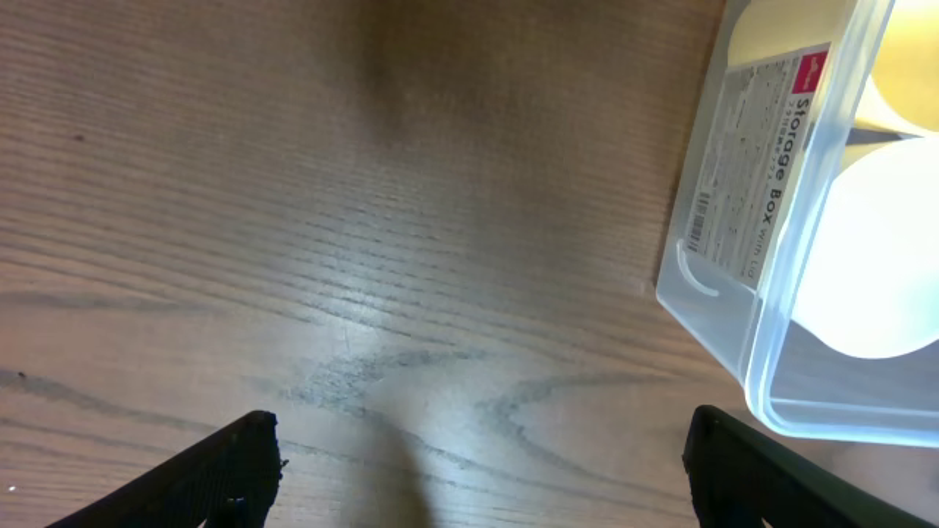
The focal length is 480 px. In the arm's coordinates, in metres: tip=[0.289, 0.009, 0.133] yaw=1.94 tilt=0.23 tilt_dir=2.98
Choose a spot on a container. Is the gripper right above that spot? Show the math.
Container: pixel (738, 228)
Where the gripper would land: (436, 258)
Offset right in the image ~ 0.109 m
Offset up in the image ~ 0.026 m
Image right, in the arm's axes = (cos(yaw), sin(yaw)) = (cos(1.94), sin(1.94)) = (-0.361, 0.933)
Image up, in the arm's axes = (-sin(yaw), cos(yaw)) = (-0.933, -0.361)
Move = offset right * image right + offset up * image up = 0.109 * (-0.361, 0.933) + 0.026 * (-0.933, -0.361) = (-0.064, 0.092) m
Goal = tip + move = (0.289, 0.009) + (-0.064, 0.092) = (0.225, 0.101) m
Length of the move = sqrt((-0.064)**2 + 0.092**2) = 0.112 m
Lined up (within 0.02 m)? 0.112 >= 0.02, so no
